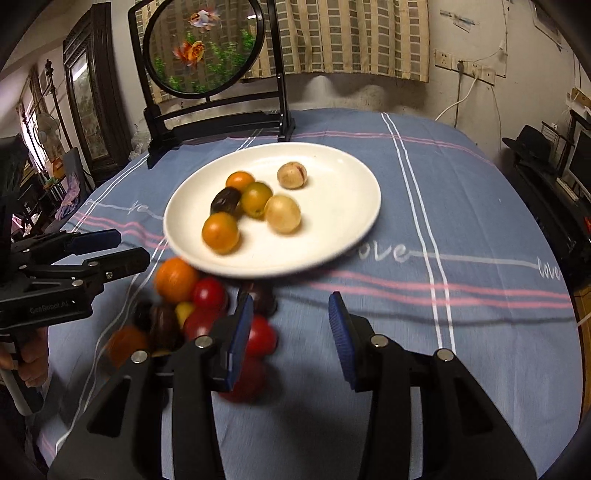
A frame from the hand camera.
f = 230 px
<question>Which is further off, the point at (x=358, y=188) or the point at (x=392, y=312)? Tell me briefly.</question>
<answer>The point at (x=358, y=188) is deeper.</answer>
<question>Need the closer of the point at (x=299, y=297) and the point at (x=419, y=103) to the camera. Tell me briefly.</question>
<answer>Going with the point at (x=299, y=297).</answer>
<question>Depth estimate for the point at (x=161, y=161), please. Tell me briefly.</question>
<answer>It's roughly 45.4cm from the lens.</answer>
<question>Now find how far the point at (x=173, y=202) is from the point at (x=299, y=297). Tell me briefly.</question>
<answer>19.6cm or so.</answer>
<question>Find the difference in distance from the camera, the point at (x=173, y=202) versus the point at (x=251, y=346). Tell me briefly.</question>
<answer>My estimate is 11.3cm.</answer>
